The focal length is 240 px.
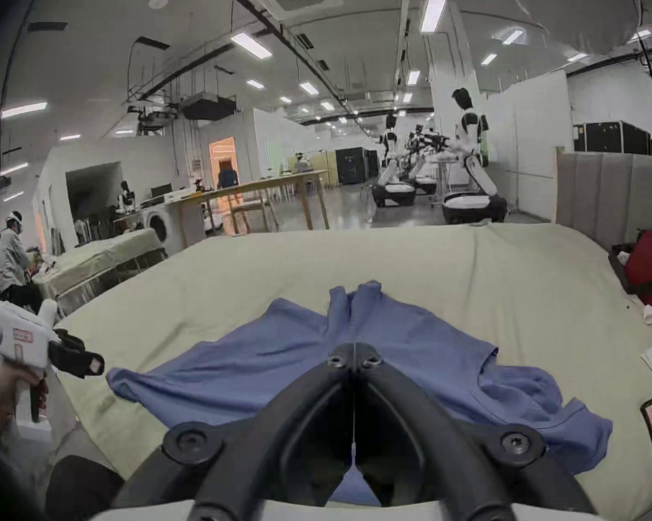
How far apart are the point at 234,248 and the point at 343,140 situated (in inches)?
313.30

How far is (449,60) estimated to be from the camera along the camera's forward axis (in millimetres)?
3779

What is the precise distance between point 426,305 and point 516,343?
0.662 ft

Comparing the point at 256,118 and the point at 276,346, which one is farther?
the point at 256,118

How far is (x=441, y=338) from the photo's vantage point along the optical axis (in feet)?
1.098

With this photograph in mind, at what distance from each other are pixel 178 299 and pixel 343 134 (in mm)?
8508

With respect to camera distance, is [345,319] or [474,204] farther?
[474,204]

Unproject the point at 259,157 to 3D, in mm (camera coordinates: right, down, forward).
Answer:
(-2118, -3118, 6635)

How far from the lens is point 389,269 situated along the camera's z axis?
2.136 ft

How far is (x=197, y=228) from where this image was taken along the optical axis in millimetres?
2753

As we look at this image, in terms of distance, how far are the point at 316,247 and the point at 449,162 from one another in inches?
132.16

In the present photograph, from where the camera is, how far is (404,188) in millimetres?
3533

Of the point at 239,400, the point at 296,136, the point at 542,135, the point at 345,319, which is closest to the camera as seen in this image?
the point at 239,400

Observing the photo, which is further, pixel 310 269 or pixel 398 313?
pixel 310 269

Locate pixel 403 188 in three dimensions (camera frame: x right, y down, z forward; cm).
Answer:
(123.2, -115.8, 353.6)

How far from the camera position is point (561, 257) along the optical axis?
0.473 metres

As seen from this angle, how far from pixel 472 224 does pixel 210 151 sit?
27.683 ft

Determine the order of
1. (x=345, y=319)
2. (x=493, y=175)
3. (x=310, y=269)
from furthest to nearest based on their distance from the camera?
(x=493, y=175)
(x=310, y=269)
(x=345, y=319)

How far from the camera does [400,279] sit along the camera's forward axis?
588 millimetres

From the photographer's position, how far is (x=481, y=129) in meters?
1.762

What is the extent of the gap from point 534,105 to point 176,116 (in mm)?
8949

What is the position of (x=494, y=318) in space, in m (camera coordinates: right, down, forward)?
(0.318, 0.117, 0.366)

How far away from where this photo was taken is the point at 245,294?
63.4 cm
